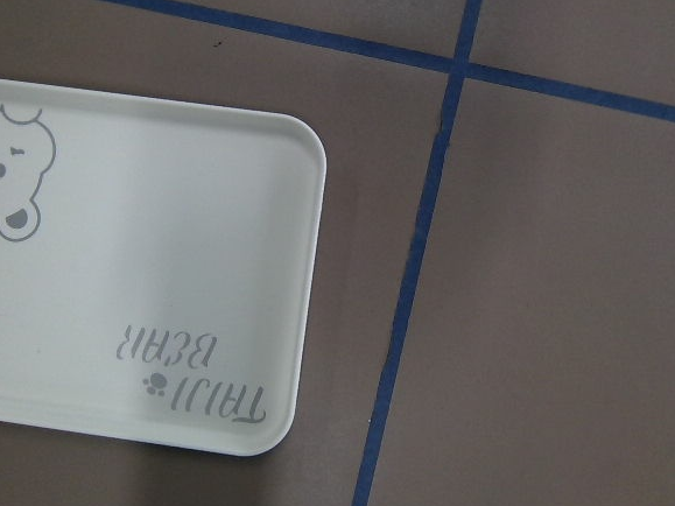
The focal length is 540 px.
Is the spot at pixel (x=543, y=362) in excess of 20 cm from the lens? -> yep
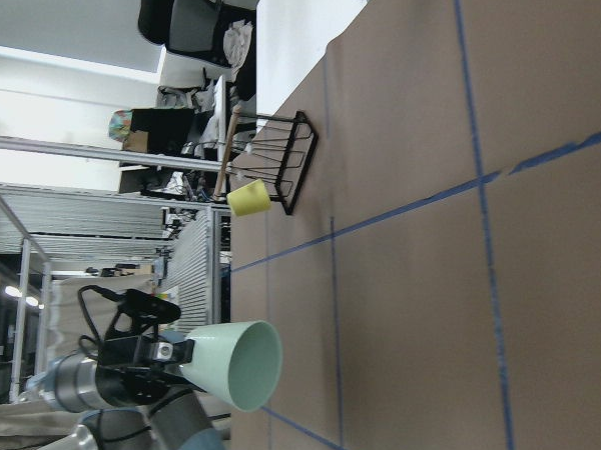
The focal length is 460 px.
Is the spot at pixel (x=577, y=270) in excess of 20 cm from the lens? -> yep
